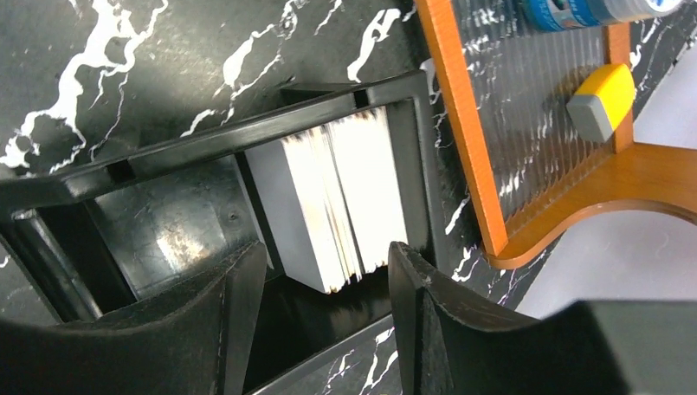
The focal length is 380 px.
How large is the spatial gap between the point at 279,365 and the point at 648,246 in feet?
1.252

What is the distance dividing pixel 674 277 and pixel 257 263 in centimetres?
39.1

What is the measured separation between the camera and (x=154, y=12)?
0.175 m

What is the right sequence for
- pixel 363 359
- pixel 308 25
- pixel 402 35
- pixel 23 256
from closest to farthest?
pixel 23 256
pixel 308 25
pixel 402 35
pixel 363 359

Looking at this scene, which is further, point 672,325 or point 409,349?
point 409,349

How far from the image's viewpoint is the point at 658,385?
1.15 inches

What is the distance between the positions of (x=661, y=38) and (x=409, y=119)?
14.48 inches

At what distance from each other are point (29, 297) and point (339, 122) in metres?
0.175

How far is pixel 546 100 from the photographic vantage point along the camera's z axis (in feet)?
0.998

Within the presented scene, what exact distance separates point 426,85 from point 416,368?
0.116m

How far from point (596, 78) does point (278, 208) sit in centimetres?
27.9

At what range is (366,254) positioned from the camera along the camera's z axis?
7.84 inches

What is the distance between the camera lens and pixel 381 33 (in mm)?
232

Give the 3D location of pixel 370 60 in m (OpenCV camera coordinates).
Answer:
(0.013, -0.085, 0.233)

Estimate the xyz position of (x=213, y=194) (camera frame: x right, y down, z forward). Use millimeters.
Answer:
(-75, -2, 208)

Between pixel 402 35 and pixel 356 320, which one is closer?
pixel 356 320

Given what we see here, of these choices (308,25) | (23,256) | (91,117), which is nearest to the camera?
(23,256)

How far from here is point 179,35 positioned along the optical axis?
18.2 centimetres

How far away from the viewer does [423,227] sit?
195 millimetres

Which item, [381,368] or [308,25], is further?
[381,368]

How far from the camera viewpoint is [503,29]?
268 mm

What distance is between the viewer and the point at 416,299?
0.300ft

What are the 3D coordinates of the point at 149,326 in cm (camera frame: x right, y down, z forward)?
(-3.4, 2.2, 6.4)
